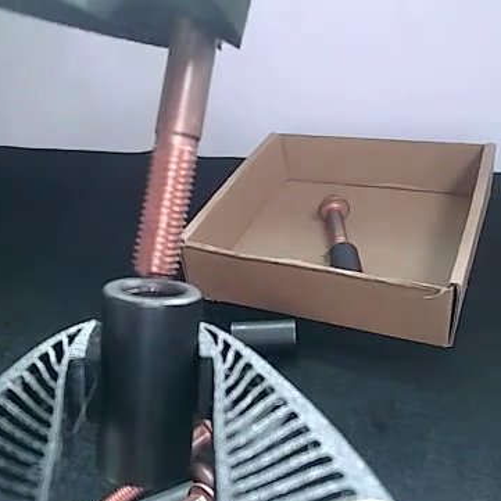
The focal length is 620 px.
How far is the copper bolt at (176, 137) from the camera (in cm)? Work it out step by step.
Physical size ≈ 4.7 cm
Opposite edges: (153, 274), (196, 28)
Apparent size = √((196 − 153)² + (274 − 28)²) = 250 px
Depth = focal length × physical size ÷ apparent size = 620 × 4.7 ÷ 250 = 11.7 cm
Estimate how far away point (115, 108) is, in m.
0.57
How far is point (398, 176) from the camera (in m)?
0.44
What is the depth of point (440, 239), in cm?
38.9
